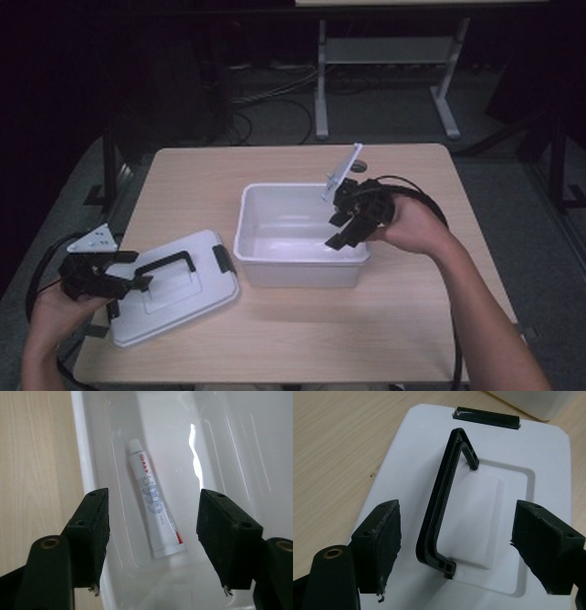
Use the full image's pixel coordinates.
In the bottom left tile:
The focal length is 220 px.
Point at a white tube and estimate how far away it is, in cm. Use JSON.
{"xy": [155, 500], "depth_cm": 23.9}
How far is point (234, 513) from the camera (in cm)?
7.8
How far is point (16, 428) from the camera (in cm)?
27.6
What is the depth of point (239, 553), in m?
0.071
